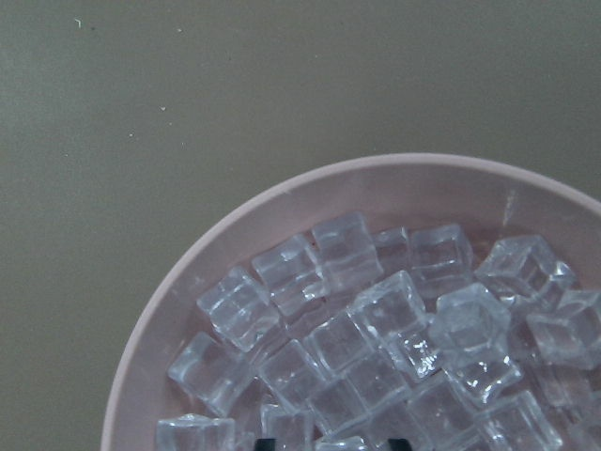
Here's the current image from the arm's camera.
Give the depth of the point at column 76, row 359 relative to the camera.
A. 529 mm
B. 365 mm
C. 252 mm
C. 252 mm
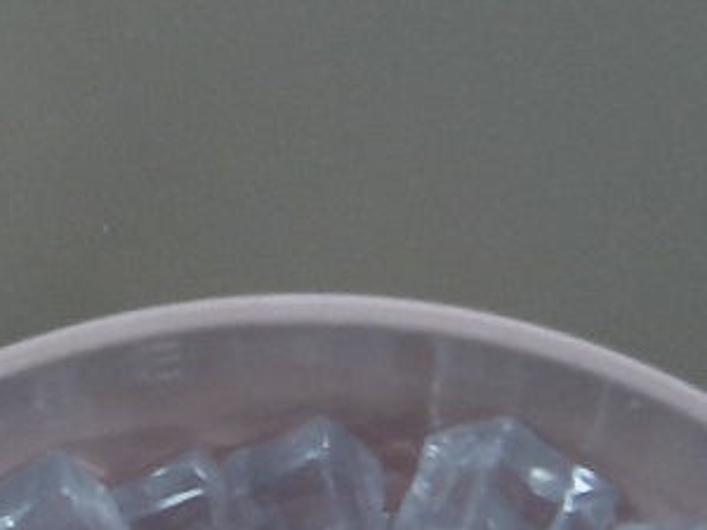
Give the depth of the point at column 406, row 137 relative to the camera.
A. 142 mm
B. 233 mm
B. 233 mm
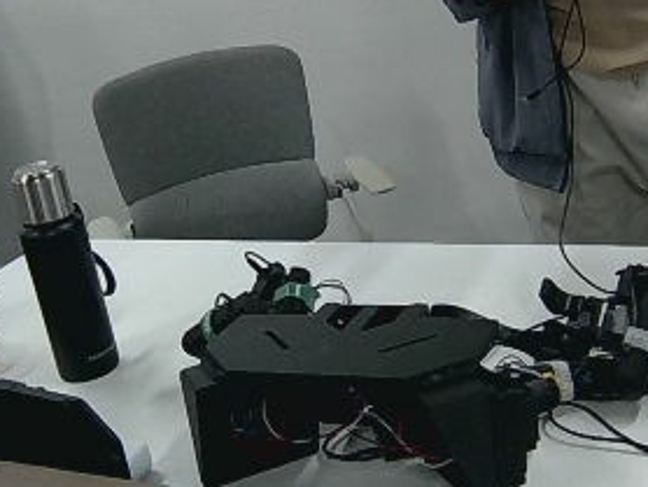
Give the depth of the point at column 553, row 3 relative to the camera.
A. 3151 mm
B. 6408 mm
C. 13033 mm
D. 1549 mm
D. 1549 mm
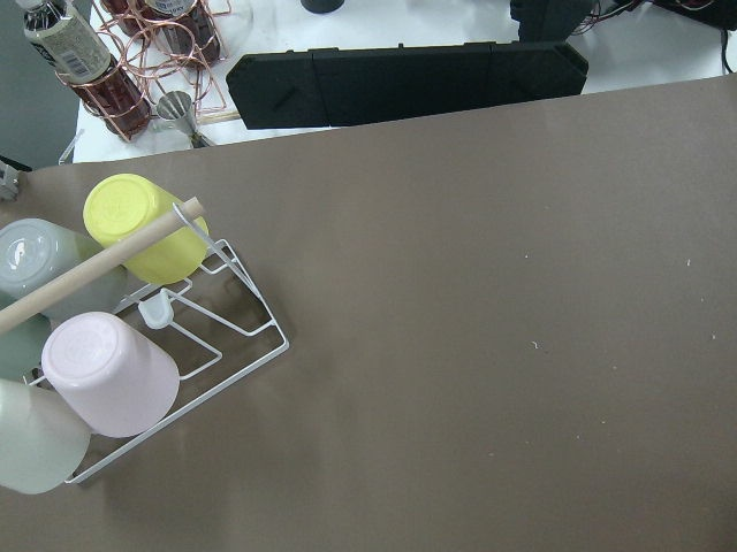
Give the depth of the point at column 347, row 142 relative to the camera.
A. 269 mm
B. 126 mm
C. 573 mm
C. 573 mm
